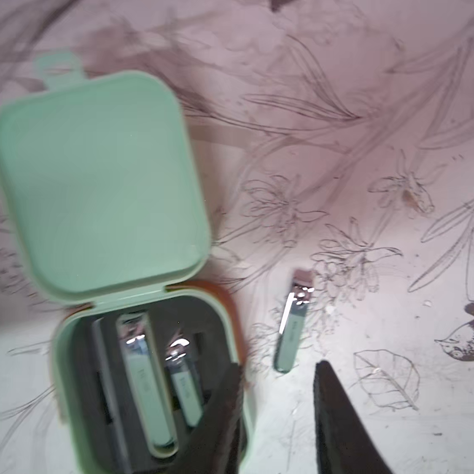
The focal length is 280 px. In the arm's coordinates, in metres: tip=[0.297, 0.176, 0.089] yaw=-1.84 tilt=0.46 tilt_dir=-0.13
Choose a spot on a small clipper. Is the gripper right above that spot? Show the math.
Small clipper: at (298, 299)
Spot straight below the gripper: (289, 303)
Offset right in the picture: about 0.005 m
Offset up in the picture: about 0.002 m
Picture right, in the arm's axes = (cos(yaw), sin(yaw)) = (cos(-1.84), sin(-1.84)) = (-0.266, -0.964)
Picture up, in the arm's axes = (-sin(yaw), cos(yaw)) = (0.964, -0.266)
Move = offset right * picture right + offset up * picture up = 0.005 * (-0.266, -0.964) + 0.002 * (0.964, -0.266) = (0.001, -0.005) m
Target = tip + move = (0.297, 0.176) + (0.001, -0.005) = (0.298, 0.171) m
Length of the move = sqrt(0.001^2 + (-0.005)^2) = 0.005 m
Lined up (within 0.02 m)? 0.005 < 0.02, so yes
